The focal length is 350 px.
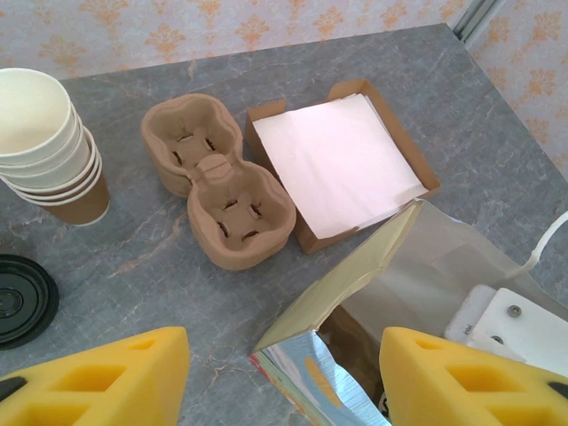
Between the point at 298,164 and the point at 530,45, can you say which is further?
the point at 530,45

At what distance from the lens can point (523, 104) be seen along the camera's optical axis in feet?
2.297

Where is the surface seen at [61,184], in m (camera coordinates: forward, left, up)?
(0.327, 0.206, 0.028)

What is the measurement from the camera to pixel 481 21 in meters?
0.723

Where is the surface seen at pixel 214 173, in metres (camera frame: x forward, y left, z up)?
(0.387, 0.072, 0.045)

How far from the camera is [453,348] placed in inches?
3.00

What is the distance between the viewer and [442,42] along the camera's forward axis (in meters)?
0.709

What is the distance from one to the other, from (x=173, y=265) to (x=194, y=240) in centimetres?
4.2

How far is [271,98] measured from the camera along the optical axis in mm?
567

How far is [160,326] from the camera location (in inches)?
15.78

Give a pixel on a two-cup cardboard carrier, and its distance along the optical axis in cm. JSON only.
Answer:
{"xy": [217, 181], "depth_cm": 38.7}

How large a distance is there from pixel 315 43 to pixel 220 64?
0.188m

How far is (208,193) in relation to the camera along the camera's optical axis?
0.391m

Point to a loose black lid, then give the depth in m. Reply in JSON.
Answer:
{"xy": [21, 297], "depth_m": 0.354}

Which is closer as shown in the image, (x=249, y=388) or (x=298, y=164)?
(x=249, y=388)

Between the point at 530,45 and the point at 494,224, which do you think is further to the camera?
the point at 530,45

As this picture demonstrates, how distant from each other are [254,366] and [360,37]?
610 mm

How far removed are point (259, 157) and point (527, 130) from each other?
52.2 centimetres

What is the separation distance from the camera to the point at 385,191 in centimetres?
49.2
